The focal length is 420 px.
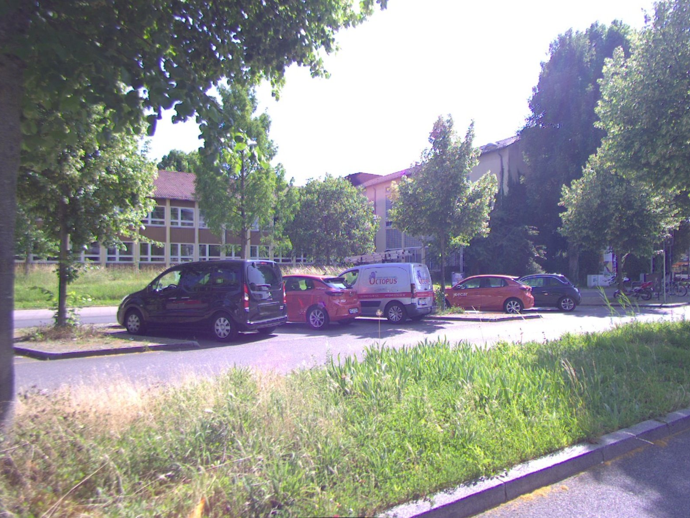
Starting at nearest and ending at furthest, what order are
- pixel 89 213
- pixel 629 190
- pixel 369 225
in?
pixel 89 213 → pixel 629 190 → pixel 369 225

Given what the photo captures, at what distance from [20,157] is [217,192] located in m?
24.1

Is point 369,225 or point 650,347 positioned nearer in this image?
point 650,347

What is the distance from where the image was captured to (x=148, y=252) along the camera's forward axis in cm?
4215

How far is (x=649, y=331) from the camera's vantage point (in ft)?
25.2

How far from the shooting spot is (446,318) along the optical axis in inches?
498

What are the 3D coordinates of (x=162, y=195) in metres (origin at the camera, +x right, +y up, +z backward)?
(-18.40, 6.13, -42.87)

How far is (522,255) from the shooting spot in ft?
116

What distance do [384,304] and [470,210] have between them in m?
4.23

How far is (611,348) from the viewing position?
6.37 m

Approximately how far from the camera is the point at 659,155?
7.69 meters

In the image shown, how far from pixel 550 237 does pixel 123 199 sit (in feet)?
135

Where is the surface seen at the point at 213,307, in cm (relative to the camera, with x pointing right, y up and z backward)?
(-293, -104, -944)

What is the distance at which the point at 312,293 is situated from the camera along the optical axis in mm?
11142

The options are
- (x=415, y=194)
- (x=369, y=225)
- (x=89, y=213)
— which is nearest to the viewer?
(x=89, y=213)

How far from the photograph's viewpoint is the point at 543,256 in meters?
38.5

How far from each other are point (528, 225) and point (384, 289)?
31705 mm

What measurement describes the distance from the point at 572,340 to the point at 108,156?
9.47m

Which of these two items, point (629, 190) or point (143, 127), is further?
point (629, 190)

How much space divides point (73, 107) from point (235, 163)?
192 cm

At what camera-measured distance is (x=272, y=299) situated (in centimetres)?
992

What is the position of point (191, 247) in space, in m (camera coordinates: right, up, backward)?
(-16.00, 1.18, -44.38)

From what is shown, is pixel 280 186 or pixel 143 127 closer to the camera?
pixel 143 127
